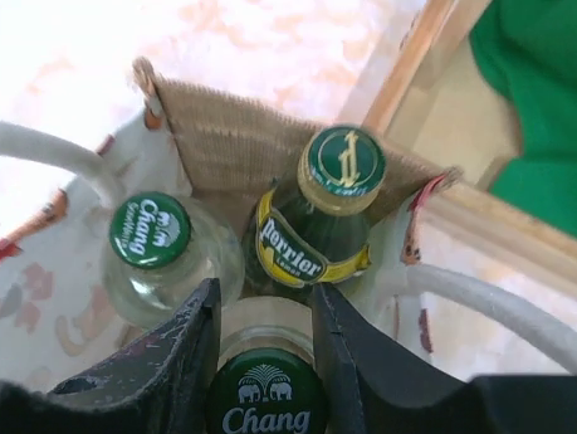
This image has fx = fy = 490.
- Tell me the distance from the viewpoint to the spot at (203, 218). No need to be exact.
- Roughly 21 cm.
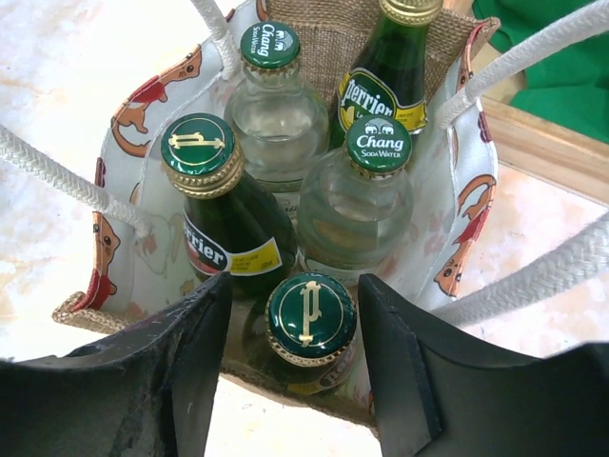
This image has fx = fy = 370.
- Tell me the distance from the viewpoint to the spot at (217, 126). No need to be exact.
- Roughly 13 cm.
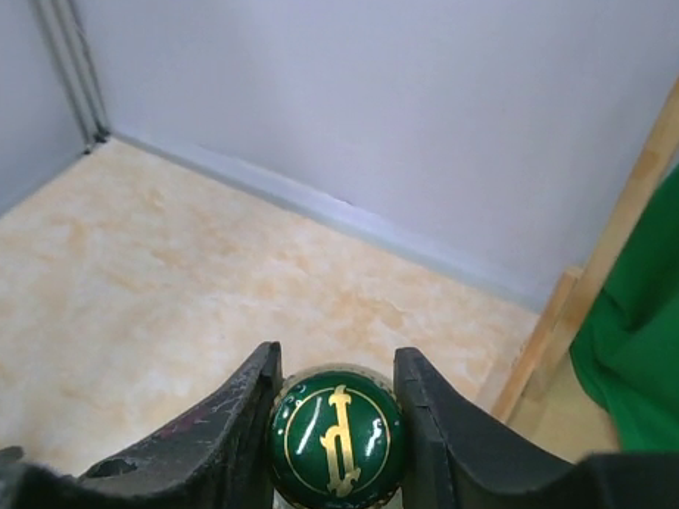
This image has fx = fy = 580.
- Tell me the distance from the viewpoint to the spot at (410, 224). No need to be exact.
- Roughly 67 cm.
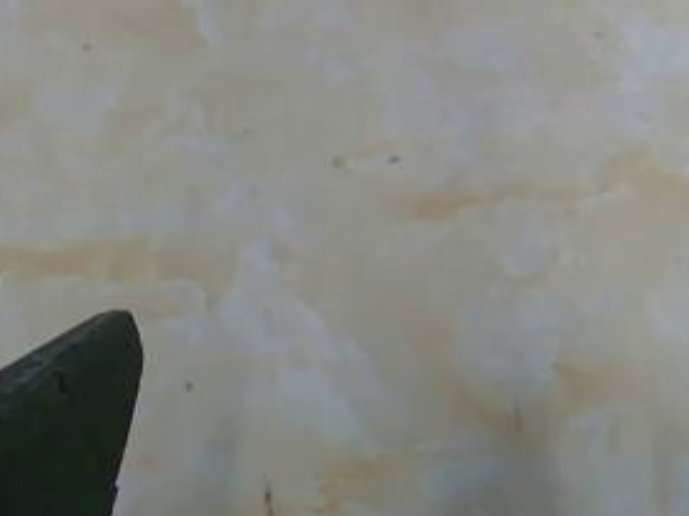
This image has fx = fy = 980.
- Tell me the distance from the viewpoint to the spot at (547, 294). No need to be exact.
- Roughly 22 cm.
